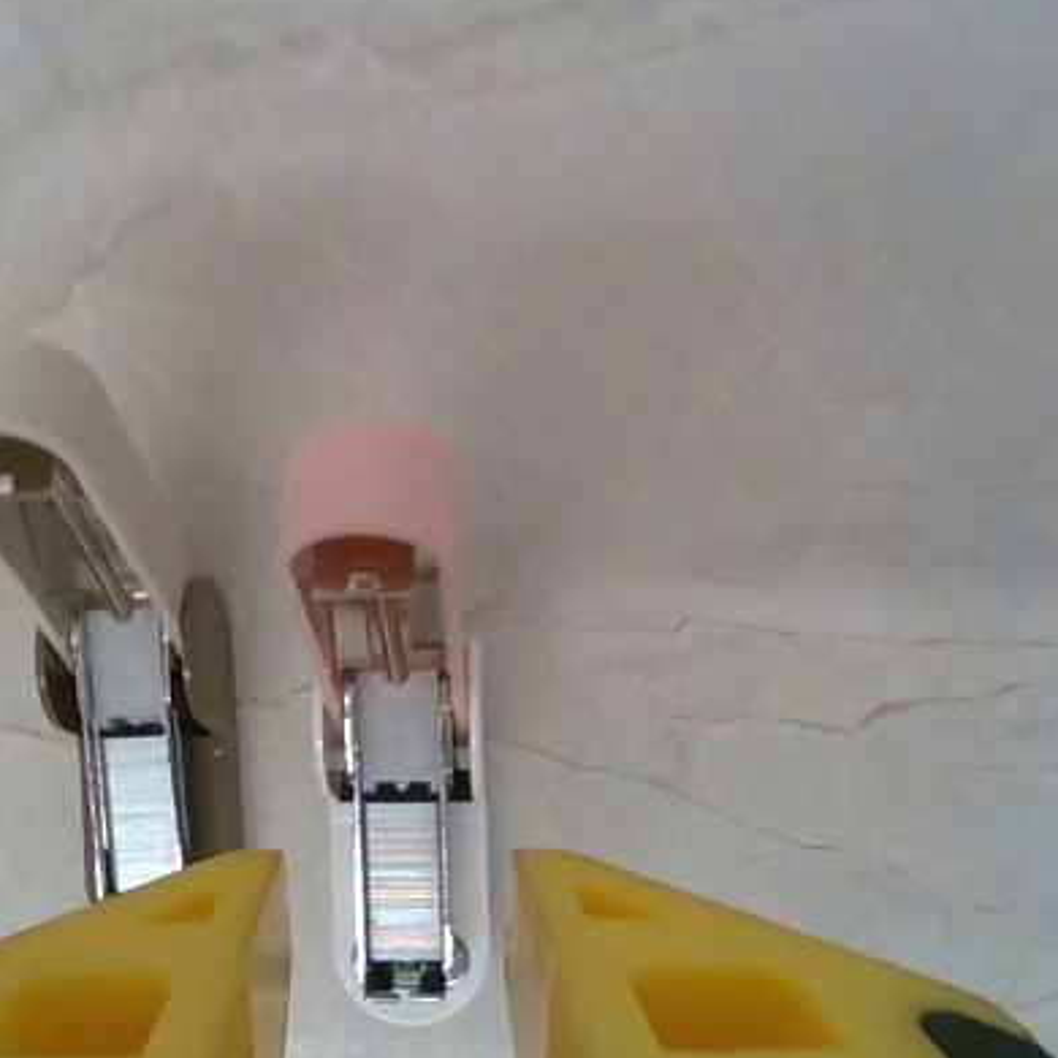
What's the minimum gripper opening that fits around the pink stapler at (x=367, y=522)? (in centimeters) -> 2.7 centimeters
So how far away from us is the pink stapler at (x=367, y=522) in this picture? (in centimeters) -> 12.5 centimeters
